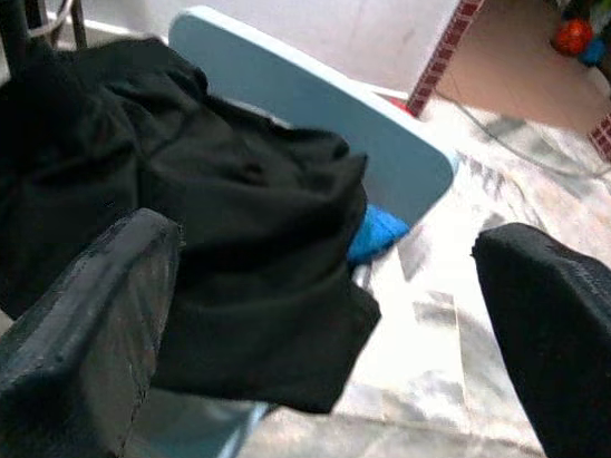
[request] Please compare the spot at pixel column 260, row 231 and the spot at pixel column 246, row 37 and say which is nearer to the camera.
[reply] The spot at pixel column 260, row 231 is closer to the camera.
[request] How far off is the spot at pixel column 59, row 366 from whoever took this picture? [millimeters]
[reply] 55 mm.
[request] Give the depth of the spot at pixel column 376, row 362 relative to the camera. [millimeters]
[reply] About 945 mm from the camera.
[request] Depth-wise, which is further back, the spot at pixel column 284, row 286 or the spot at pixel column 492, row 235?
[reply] The spot at pixel column 284, row 286, I'd say.
